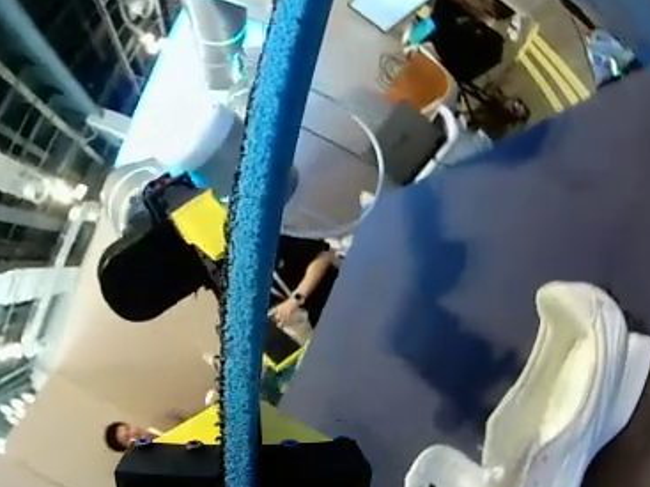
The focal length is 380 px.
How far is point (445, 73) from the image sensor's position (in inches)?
67.31

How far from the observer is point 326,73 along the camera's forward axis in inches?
86.74

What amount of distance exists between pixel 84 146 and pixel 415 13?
5.63m

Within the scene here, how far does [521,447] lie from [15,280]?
247.86 inches

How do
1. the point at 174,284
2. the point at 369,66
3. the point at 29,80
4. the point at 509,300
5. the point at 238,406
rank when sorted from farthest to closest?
the point at 29,80
the point at 369,66
the point at 509,300
the point at 174,284
the point at 238,406

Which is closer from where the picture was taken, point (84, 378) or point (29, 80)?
point (84, 378)

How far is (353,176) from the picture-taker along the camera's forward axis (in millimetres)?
2214

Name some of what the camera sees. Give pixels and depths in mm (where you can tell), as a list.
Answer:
- shoe (541, 431)
- insole (275, 165): 56 mm

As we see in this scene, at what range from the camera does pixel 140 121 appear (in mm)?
1663

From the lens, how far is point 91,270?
6.763ft

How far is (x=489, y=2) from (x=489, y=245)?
9.037 feet

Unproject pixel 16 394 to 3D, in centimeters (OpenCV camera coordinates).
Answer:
(-520.0, 264.7, 446.2)

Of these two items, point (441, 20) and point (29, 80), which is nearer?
point (441, 20)

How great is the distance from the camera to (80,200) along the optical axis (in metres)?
5.56

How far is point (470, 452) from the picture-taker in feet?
1.14

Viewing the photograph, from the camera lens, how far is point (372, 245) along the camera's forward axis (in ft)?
3.05

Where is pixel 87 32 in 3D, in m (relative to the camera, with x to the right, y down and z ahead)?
(-3.196, -3.149, 3.967)

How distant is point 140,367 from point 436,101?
2.37 metres
